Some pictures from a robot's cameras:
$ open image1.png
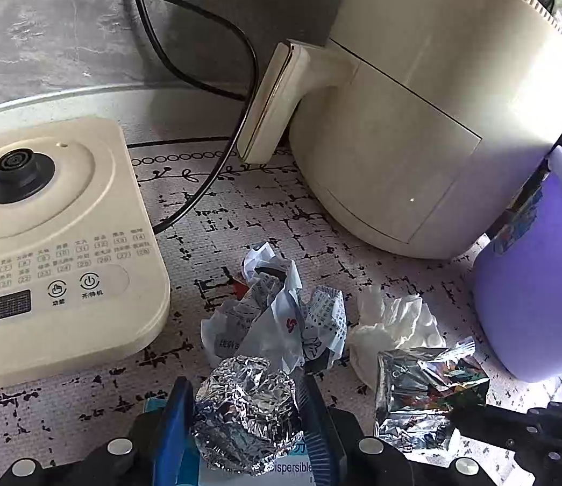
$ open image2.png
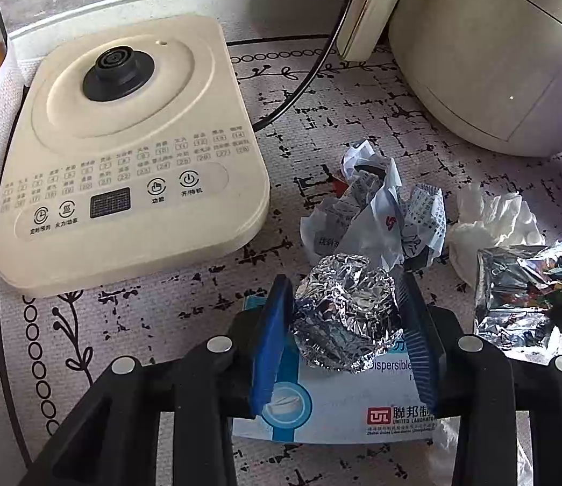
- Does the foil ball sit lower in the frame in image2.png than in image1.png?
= no
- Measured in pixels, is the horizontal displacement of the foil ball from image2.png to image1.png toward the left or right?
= left
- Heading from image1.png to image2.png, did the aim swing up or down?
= down
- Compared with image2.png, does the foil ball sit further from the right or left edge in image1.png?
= right
